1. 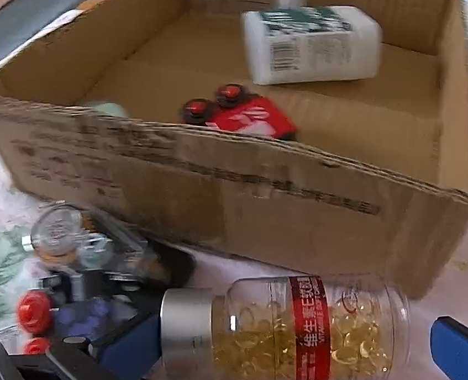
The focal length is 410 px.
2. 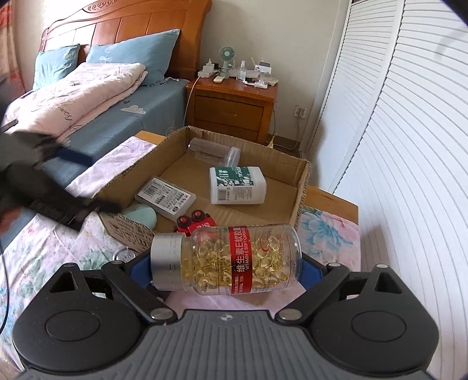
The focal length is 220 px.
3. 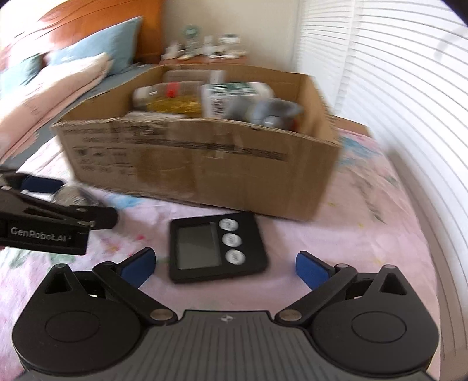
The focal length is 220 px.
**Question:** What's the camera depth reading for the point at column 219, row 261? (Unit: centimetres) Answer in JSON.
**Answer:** {"estimate_cm": 14.3}

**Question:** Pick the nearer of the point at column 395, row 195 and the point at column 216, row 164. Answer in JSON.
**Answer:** {"estimate": "point at column 216, row 164"}

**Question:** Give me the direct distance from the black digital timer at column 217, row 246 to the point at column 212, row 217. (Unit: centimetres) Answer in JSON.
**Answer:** {"estimate_cm": 2.6}

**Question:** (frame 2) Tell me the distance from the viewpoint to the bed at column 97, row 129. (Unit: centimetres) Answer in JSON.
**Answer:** {"estimate_cm": 69.1}

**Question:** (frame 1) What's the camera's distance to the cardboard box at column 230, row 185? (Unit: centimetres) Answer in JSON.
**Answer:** {"estimate_cm": 16.1}

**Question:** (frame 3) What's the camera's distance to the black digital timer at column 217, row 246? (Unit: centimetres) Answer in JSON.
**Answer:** {"estimate_cm": 15.1}

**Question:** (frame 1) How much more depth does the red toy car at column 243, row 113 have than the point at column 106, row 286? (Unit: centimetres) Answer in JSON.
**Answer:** {"estimate_cm": 5.4}

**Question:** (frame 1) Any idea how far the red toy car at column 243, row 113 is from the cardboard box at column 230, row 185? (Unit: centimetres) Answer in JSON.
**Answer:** {"estimate_cm": 6.3}

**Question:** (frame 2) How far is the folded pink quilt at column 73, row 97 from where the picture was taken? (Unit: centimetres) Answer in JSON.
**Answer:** {"estimate_cm": 65.8}

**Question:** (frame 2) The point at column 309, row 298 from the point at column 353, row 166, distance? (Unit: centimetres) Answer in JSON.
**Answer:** {"estimate_cm": 71.1}

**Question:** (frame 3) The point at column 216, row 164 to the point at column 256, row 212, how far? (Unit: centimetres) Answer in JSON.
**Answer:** {"estimate_cm": 5.2}

